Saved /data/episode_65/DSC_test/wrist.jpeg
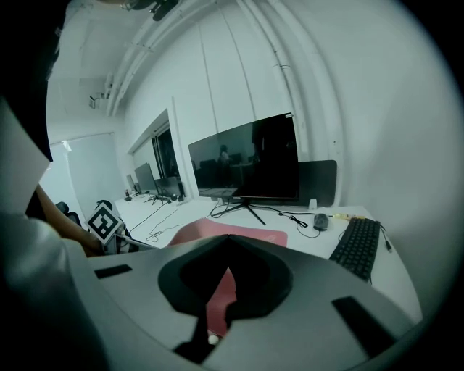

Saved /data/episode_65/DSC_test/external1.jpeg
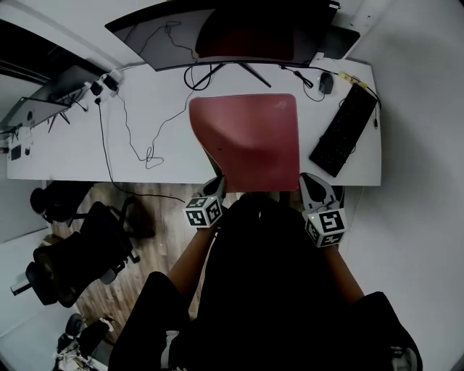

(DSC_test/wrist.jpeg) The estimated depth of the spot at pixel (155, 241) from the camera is 48.0 cm.
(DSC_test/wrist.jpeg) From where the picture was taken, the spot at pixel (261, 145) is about 45.6 cm away.
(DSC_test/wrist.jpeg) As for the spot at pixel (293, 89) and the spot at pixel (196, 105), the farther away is the spot at pixel (196, 105).
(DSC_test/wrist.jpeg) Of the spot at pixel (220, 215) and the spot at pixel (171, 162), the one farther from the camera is the spot at pixel (171, 162).
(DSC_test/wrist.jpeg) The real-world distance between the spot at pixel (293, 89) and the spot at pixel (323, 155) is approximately 40.0 cm.
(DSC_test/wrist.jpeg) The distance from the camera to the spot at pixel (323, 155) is 50.3 cm.
